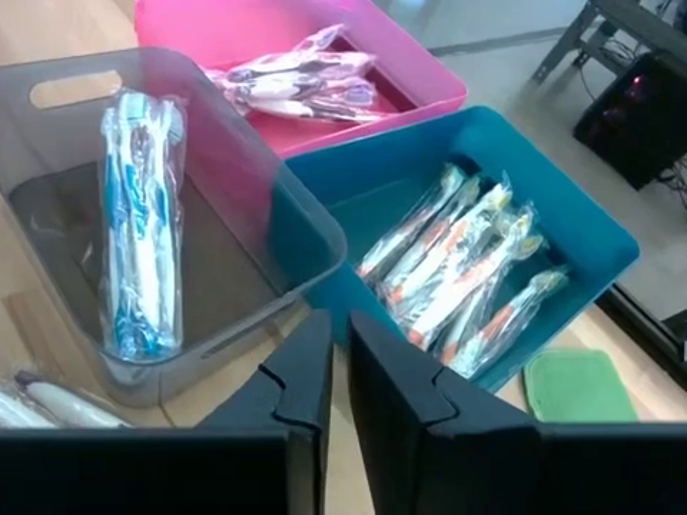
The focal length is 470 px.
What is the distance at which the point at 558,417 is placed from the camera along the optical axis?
34.1 centimetres

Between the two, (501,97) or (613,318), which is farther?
(501,97)

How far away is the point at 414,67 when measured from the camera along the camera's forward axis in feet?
1.553

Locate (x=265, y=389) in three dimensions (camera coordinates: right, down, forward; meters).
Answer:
(-0.011, 0.019, 0.067)

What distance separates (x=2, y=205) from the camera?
0.904 feet

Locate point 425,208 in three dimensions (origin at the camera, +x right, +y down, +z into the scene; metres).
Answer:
(0.070, -0.043, 0.409)

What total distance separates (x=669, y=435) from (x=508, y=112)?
2706mm

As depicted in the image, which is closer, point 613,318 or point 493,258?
point 493,258

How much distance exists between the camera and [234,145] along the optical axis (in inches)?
11.57

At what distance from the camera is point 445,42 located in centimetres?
265.3

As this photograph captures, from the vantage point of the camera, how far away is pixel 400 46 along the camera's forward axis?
1.562 feet

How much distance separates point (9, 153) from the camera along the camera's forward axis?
255 millimetres

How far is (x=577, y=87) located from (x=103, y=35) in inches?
124.04

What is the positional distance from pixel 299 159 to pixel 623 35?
3.024 meters

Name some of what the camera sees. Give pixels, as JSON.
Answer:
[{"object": "clear grey bin", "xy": [158, 215]}]

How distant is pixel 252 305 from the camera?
0.301m

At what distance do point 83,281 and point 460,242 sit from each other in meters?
0.272

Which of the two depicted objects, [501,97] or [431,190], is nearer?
[431,190]
